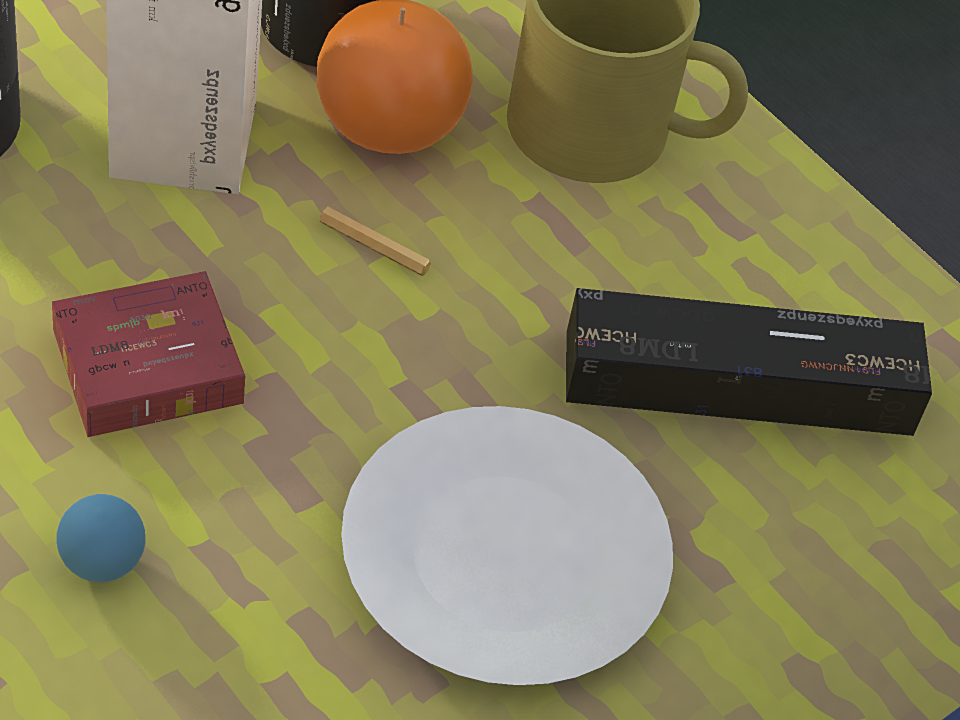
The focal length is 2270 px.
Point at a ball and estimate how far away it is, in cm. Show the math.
Location: (100, 538)
Endpoints: (57, 538), (144, 538)
Span in the image = 144 - 57 = 87 px
Real span ≈ 3.8 cm
Depth = focal length × real span / span in the image = 2270 × 3.8 / 87 = 99.1 cm
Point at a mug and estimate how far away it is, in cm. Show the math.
Location: (606, 93)
Endpoints: (510, 91), (747, 91)
Span in the image = 747 - 510 = 237 px
Real span ≈ 12.7 cm
Depth = focal length × real span / span in the image = 2270 × 12.7 / 237 = 121.6 cm
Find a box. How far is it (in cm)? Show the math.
Location: (746, 362)
Endpoints: (566, 344), (930, 379)
Span in the image = √((930 - 566)² + (379 - 344)²) = 366 px
Real span ≈ 18.1 cm
Depth = focal length × real span / span in the image = 2270 × 18.1 / 366 = 112.3 cm
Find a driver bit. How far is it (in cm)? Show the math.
Location: (375, 241)
Endpoints: (321, 213), (428, 269)
Span in the image = √((428 - 321)² + (269 - 213)²) = 121 px
Real span ≈ 6.5 cm
Depth = focal length × real span / span in the image = 2270 × 6.5 / 121 = 121.9 cm
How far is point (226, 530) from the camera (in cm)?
106.3
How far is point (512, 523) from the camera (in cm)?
108.0
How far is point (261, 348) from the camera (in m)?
1.133
